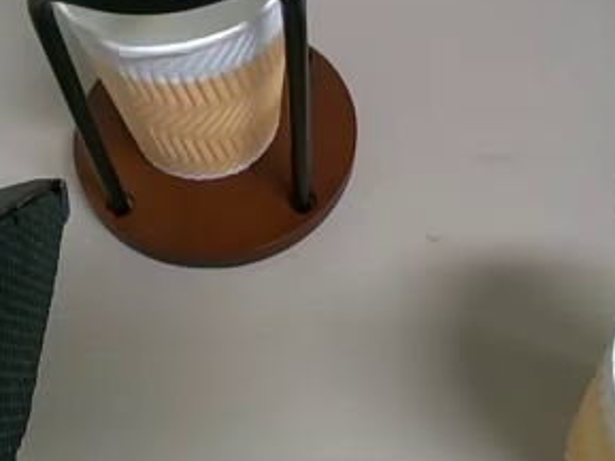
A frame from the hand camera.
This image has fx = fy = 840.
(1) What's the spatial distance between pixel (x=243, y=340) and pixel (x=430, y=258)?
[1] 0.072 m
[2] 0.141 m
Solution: 1
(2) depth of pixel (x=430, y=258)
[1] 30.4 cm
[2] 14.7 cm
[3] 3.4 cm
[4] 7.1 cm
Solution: 1
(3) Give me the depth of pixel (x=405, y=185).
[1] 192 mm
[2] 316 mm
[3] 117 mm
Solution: 2
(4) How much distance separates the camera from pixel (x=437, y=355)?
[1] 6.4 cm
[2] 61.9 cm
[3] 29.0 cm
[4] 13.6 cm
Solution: 3
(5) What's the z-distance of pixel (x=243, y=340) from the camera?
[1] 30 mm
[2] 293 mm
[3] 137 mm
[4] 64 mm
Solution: 2
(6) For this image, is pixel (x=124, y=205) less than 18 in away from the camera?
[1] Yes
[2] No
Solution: 1
